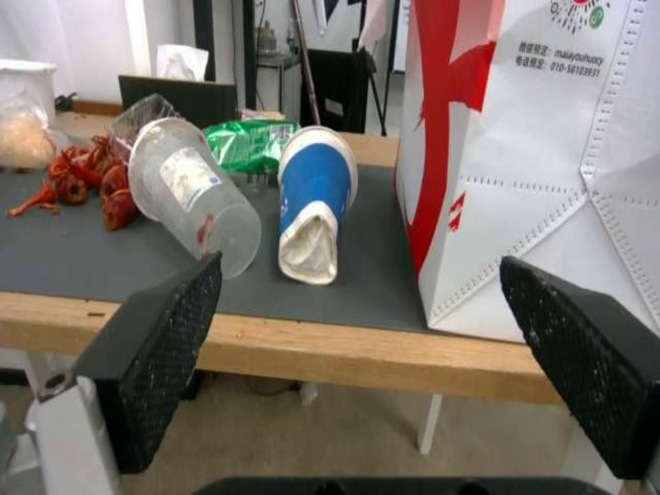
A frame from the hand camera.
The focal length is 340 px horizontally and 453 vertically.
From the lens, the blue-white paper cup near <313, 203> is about 29.6cm away.
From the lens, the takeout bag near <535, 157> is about 22.2cm away.
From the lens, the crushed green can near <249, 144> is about 48.5cm away.
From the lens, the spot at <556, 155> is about 22.0cm away.
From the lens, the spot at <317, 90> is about 274.4cm away.
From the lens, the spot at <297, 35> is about 256.2cm away.
